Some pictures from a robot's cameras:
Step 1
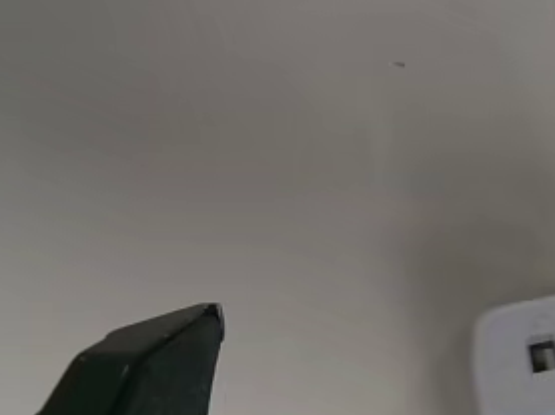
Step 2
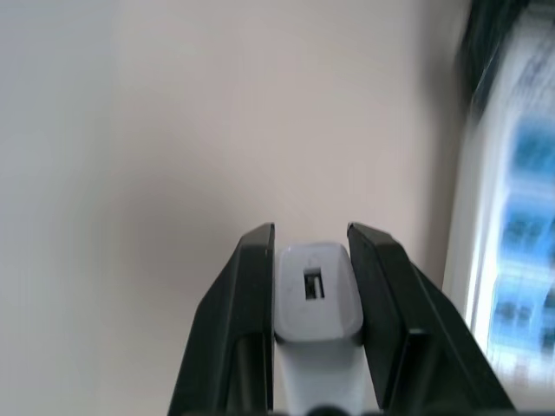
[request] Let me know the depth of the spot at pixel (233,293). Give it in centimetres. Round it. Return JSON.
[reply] {"value_cm": 7}
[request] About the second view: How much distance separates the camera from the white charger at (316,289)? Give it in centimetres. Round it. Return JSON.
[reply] {"value_cm": 8}
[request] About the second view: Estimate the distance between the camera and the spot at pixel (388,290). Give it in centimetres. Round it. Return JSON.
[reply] {"value_cm": 7}
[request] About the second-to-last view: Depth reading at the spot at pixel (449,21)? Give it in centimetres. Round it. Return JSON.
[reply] {"value_cm": 12}
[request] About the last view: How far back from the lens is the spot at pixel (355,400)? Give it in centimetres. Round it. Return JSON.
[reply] {"value_cm": 9}
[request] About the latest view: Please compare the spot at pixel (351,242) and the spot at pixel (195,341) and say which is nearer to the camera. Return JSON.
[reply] {"value": "spot at pixel (195,341)"}
